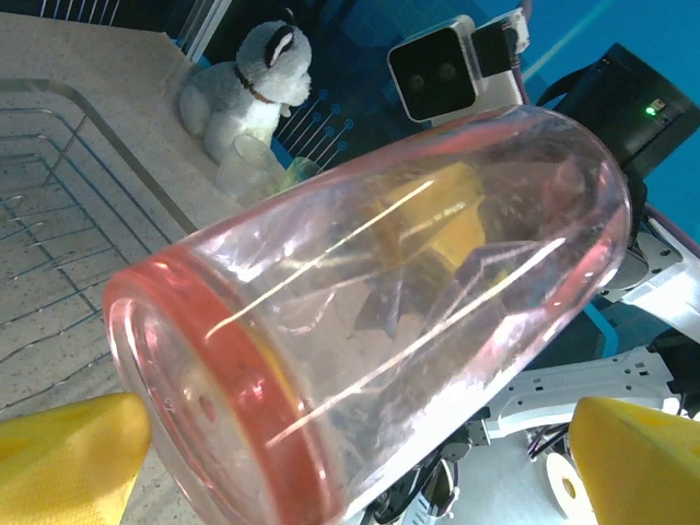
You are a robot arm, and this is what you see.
how far away is the surface at (211,216) from the camera in this shot
Answer: 601 mm
how far away is the surface at (464,446) from the camera in this shot
Answer: 477 mm
Which is closer: the surface at (95,224), the surface at (370,313)?
Answer: The surface at (370,313)
Say the depth of the surface at (419,427).
Answer: 94 mm
Depth-wise, the surface at (140,25) or the surface at (382,290): which comes first?
Answer: The surface at (382,290)
Taking depth into account, what's the distance between the surface at (370,313) and the surface at (419,427)?
Answer: 29 mm
How much is the distance from the surface at (211,216) to the surface at (140,25)?
Answer: 416 mm
